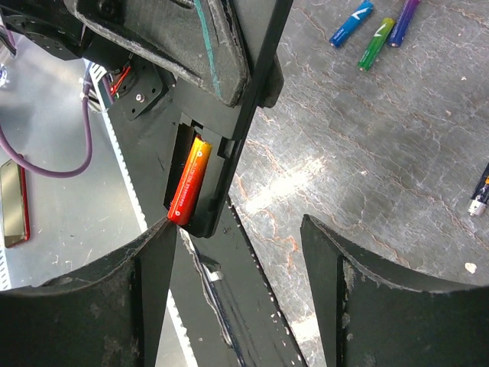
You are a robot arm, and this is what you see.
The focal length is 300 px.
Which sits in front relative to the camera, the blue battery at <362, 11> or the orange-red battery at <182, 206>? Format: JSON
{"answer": "orange-red battery"}
